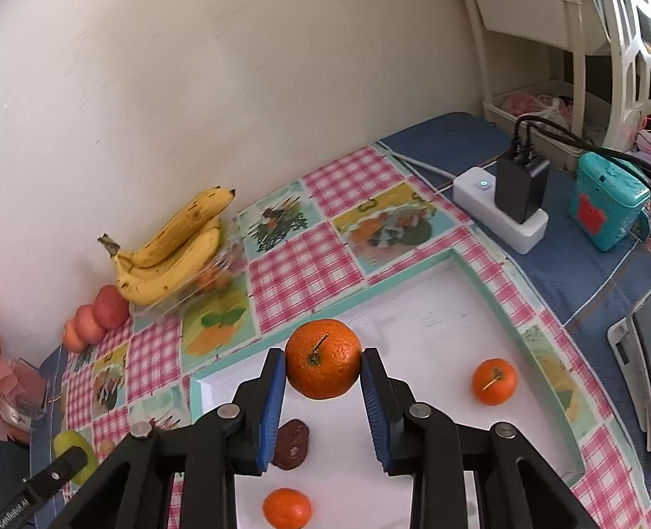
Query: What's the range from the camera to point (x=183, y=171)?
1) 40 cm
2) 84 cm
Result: 1
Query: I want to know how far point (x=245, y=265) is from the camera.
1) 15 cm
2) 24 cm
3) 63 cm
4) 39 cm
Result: 4
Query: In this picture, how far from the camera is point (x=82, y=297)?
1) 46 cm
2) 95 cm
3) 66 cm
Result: 1
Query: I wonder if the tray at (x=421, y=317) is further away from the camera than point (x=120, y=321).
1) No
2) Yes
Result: 1
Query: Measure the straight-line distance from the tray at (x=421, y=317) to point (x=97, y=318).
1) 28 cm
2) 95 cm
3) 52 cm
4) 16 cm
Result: 3
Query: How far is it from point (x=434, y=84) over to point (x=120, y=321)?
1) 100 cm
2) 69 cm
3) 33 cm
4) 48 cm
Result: 2
